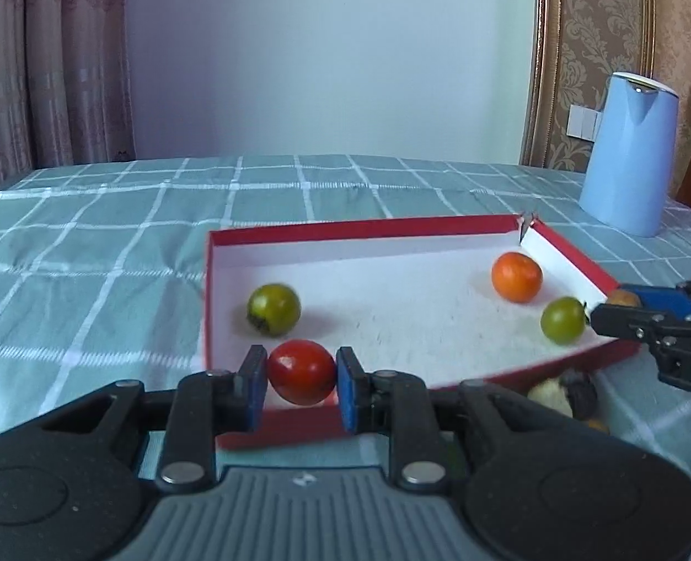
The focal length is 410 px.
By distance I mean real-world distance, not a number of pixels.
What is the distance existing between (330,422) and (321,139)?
3.549ft

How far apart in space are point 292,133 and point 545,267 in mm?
951

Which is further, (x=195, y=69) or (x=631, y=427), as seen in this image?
(x=195, y=69)

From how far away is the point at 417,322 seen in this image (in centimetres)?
28.9

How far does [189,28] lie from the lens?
99.1 centimetres

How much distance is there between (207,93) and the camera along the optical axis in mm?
1097

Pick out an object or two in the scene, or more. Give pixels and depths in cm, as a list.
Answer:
- green tomato (274, 309): 24.8 cm
- red cherry tomato (302, 372): 13.8 cm
- orange mandarin (517, 277): 30.8 cm
- blue kettle (630, 155): 47.1 cm
- red box (371, 229): 35.5 cm
- counter (40, 265): 30.0 cm

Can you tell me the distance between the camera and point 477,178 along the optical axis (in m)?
0.64

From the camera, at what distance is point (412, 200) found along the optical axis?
19.97 inches

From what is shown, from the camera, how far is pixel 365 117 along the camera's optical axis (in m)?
1.11

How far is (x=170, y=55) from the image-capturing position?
1.03 m

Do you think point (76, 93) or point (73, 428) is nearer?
point (73, 428)

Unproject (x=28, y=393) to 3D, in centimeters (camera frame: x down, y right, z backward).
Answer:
(7.2, -18.6, -18.5)

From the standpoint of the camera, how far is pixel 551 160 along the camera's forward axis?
3.330 ft

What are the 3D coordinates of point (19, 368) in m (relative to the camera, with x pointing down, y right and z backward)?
(0.061, -0.207, -0.198)

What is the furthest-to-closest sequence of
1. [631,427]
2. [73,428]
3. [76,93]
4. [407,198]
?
[76,93] → [407,198] → [631,427] → [73,428]

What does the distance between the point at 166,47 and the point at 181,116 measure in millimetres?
234

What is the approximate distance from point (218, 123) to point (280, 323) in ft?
3.55
